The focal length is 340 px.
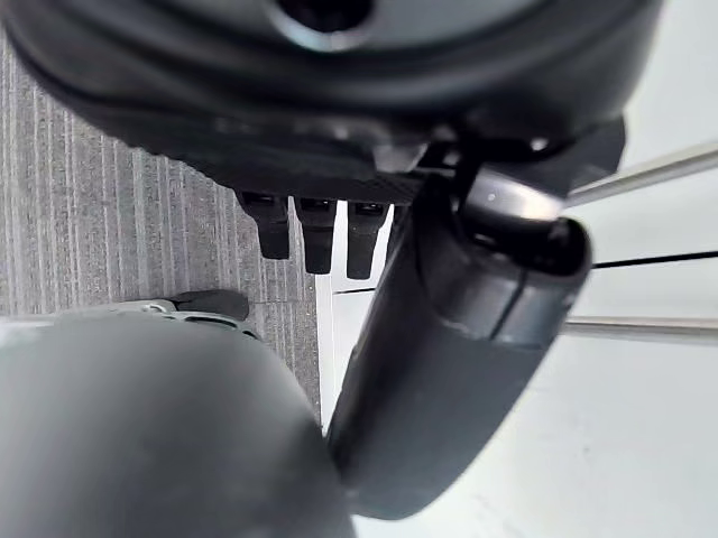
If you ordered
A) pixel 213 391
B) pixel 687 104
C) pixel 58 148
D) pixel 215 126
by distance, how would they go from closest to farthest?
pixel 215 126
pixel 213 391
pixel 687 104
pixel 58 148

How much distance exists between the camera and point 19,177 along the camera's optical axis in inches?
22.21

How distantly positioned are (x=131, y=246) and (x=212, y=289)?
0.18m

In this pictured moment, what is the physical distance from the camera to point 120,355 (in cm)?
8.0

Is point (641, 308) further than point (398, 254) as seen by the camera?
Yes

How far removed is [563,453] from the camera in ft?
0.65

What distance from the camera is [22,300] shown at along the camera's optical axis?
1.863 feet

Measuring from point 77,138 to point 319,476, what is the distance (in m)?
0.78

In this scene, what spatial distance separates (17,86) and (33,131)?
7.9cm

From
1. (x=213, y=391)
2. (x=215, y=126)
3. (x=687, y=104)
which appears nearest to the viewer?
(x=215, y=126)

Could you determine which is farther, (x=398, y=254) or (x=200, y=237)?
(x=200, y=237)

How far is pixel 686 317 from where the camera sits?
5.66 inches

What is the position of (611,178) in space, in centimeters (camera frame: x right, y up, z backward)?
(11.7, 5.1, -16.7)

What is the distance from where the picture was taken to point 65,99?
0.05m

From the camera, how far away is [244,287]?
603 millimetres

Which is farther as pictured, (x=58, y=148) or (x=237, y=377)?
(x=58, y=148)

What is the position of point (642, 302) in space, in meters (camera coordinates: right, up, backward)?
(0.124, -0.009, -0.158)

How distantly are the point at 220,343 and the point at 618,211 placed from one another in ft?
0.60

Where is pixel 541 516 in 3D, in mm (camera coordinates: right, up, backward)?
(107, -149, -216)

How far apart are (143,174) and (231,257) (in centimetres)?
23.4

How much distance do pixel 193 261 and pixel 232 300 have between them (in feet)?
0.38

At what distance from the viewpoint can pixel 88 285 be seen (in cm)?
60.2

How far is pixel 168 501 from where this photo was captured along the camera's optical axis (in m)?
0.05
